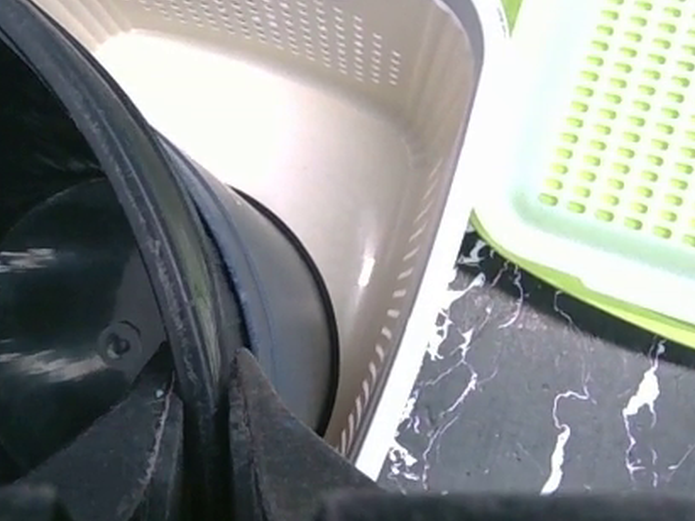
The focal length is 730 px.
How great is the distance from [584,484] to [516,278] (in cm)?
12.4

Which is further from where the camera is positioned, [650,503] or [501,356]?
[501,356]

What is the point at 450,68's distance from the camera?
32.9 cm

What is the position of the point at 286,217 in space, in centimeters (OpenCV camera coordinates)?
(-3.9, -2.7, 46.0)

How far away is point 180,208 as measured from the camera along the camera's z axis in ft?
0.377

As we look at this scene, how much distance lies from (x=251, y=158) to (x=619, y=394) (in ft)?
0.845

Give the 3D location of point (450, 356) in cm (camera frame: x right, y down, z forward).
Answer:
(5.9, 5.7, 45.5)

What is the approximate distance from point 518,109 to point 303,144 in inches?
5.81

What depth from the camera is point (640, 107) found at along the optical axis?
45.5cm

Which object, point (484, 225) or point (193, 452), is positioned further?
point (484, 225)

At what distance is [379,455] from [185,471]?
16.6cm

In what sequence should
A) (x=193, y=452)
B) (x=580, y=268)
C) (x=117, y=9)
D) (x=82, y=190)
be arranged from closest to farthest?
(x=193, y=452)
(x=82, y=190)
(x=580, y=268)
(x=117, y=9)

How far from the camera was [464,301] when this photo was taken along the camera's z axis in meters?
0.457

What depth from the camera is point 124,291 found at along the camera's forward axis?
0.760 feet

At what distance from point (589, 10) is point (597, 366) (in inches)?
8.11

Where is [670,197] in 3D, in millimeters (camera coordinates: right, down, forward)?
(180, -36, 450)

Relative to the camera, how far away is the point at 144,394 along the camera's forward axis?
0.339 ft

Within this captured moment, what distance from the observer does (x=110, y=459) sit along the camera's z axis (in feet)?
0.262

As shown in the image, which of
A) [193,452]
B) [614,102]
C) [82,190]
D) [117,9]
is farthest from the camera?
[614,102]

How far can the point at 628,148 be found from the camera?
448 mm

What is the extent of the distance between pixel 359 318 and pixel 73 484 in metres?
0.381

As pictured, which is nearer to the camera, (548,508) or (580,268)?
(548,508)

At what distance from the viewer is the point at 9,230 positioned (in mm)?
226
